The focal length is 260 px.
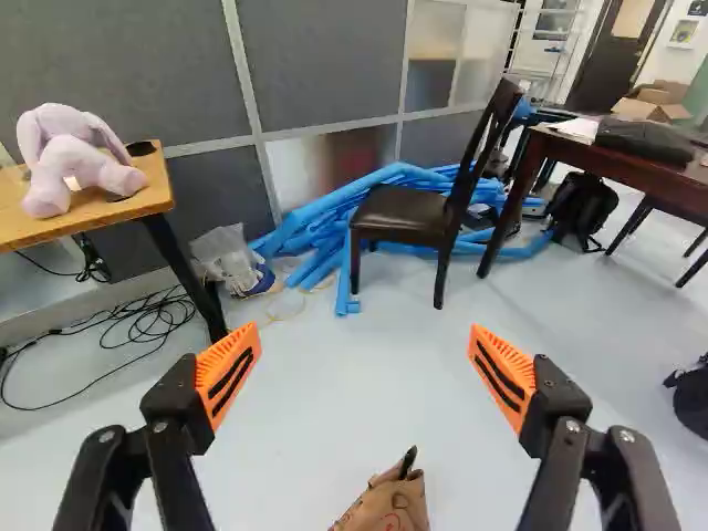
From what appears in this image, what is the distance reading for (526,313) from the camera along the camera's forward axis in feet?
4.275

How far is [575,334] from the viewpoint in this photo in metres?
1.216

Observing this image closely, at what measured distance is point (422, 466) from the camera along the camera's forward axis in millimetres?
832

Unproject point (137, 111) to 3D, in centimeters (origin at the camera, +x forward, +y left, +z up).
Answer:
(91.5, 79.5, 58.5)

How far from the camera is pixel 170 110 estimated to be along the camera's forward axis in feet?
3.167

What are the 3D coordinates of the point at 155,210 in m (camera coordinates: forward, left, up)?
(0.639, 0.504, 0.160)

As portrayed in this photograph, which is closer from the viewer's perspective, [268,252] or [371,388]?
[371,388]

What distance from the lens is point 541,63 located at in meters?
5.267

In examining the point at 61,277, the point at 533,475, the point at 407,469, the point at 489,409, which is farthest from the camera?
the point at 61,277

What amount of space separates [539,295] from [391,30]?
1515 millimetres

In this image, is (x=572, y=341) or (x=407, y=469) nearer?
(x=407, y=469)

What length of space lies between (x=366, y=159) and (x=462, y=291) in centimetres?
94.9

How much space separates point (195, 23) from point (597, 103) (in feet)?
23.406

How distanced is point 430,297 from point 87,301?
164.3cm

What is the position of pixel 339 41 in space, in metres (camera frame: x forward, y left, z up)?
(1.146, 0.102, 1.032)

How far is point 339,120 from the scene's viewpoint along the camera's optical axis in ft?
4.427

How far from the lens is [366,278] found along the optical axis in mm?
1477

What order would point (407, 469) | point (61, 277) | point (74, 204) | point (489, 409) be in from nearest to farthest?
point (407, 469) → point (74, 204) → point (489, 409) → point (61, 277)

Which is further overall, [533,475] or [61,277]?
[61,277]

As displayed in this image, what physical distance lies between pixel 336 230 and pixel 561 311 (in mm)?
1235

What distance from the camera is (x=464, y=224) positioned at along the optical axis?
1659 millimetres

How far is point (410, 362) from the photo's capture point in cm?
110.0

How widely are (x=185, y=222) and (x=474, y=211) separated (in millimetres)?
1631
